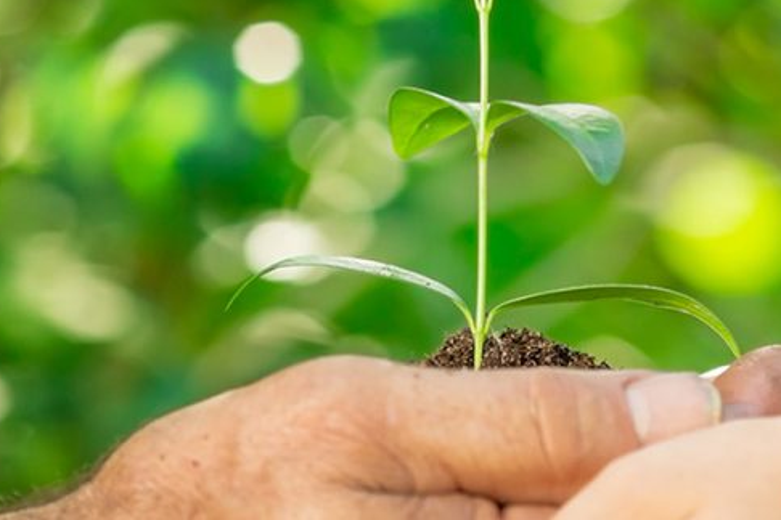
The estimated length of the pair of leaves seen at column 511, row 304 is 10.4 cm.
Straight-line distance, the green leaf seen at column 362, row 270 to the green sprout seen at column 490, row 116: 4.3 cm.
